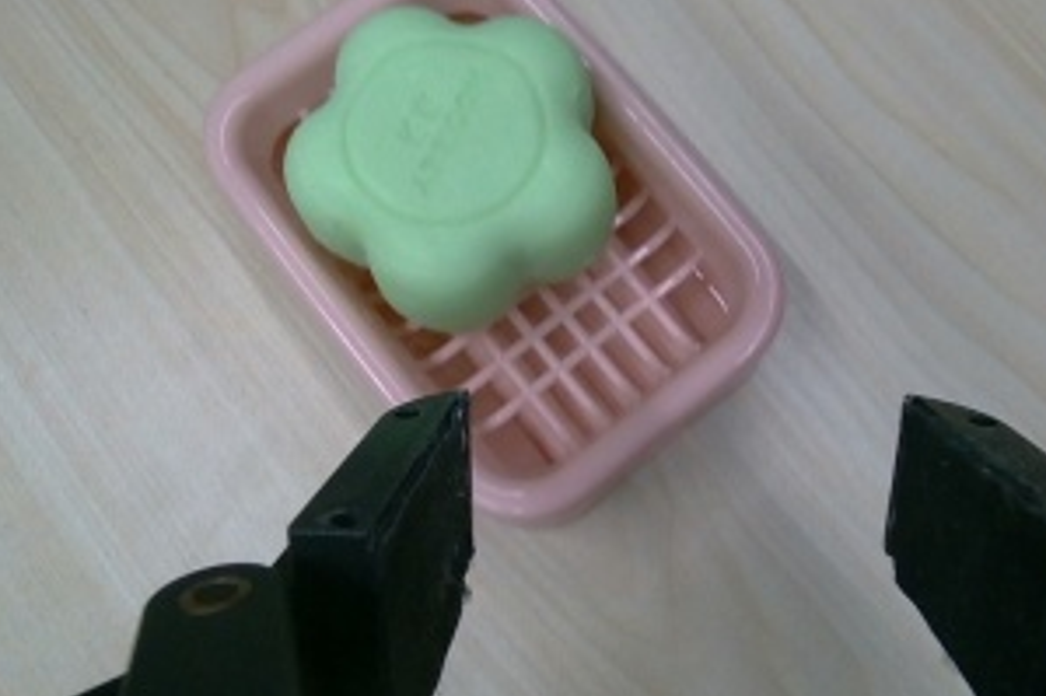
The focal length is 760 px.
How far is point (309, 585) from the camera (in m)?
0.069
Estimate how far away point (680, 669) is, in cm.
17.8
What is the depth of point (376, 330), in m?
0.163
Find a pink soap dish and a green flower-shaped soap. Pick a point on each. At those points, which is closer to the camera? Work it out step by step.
Pink soap dish: pixel (620, 348), depth ≈ 17.8 cm
Green flower-shaped soap: pixel (446, 169), depth ≈ 14.4 cm
Comparison: 14.4 < 17.8
Closer to the camera: green flower-shaped soap
